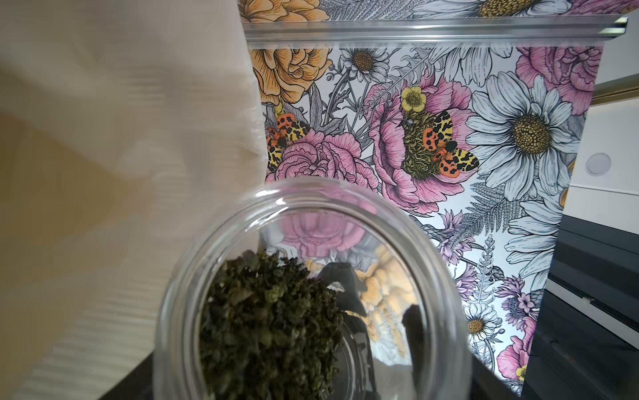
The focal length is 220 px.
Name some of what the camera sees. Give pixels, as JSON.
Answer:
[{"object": "clear glass jar", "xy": [439, 276]}]

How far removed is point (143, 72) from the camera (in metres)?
0.162

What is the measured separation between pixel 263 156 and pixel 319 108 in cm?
42.6

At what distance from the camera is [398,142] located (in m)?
0.580

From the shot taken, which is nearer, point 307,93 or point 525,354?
point 307,93

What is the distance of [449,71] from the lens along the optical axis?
1.767 feet

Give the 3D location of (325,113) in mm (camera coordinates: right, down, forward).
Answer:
(33, -196, 589)

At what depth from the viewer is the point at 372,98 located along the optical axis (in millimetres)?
571

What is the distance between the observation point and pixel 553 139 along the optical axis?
53.4cm

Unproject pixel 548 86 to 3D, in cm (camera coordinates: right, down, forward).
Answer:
(54.4, -23.1, 51.6)

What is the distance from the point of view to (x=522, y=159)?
55.0 cm

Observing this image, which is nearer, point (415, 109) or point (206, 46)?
point (206, 46)

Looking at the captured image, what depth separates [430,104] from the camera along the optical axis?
556 mm

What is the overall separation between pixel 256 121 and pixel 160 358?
6.24 inches

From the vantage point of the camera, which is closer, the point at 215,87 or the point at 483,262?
the point at 215,87

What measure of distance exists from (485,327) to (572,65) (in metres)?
0.645

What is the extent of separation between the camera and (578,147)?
0.531 m

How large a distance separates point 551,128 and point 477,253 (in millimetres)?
327
